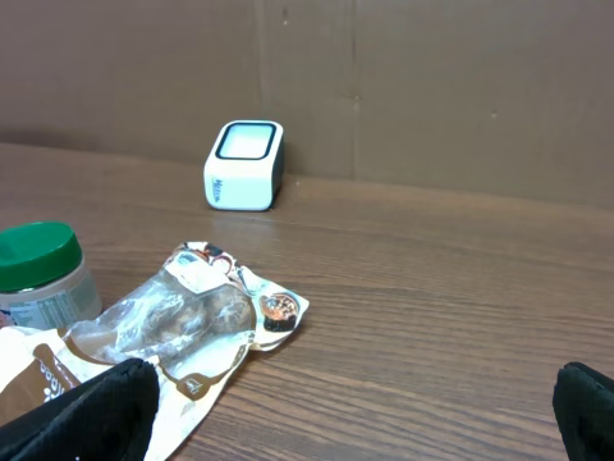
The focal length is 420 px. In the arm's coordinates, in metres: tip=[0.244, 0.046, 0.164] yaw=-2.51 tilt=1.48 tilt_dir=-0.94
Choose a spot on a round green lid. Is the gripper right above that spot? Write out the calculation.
Round green lid: pixel (31, 254)
Where the gripper would land: below the image
Offset right in the image ≈ -0.242 m
Offset up in the image ≈ 0.186 m
Image right, in the arm's axes = (cos(yaw), sin(yaw)) = (cos(-2.51), sin(-2.51)) = (-0.807, -0.590)
Image up, in the arm's axes = (-sin(yaw), cos(yaw)) = (0.590, -0.807)
Move = offset right × image right + offset up × image up = -0.242 × (-0.807, -0.590) + 0.186 × (0.590, -0.807) = (0.305, -0.007) m
Target = tip + move = (0.244, 0.046) + (0.305, -0.007) = (0.549, 0.039) m
Length of the move = √(0.305² + (-0.007)²) = 0.305 m
Lined up (within 0.02 m)? 0.305 ≥ 0.02, so no
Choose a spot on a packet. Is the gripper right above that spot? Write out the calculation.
Packet: pixel (206, 313)
Where the gripper would land: below the image
Offset right in the image ≈ -0.120 m
Offset up in the image ≈ 0.185 m
Image right, in the arm's axes = (cos(yaw), sin(yaw)) = (cos(-2.51), sin(-2.51)) = (-0.807, -0.590)
Image up, in the arm's axes = (-sin(yaw), cos(yaw)) = (0.590, -0.807)
Move = offset right × image right + offset up × image up = -0.120 × (-0.807, -0.590) + 0.185 × (0.590, -0.807) = (0.206, -0.078) m
Target = tip + move = (0.244, 0.046) + (0.206, -0.078) = (0.450, -0.032) m
Length of the move = √(0.206² + (-0.078)²) = 0.220 m
Lined up (within 0.02 m)? 0.220 ≥ 0.02, so no
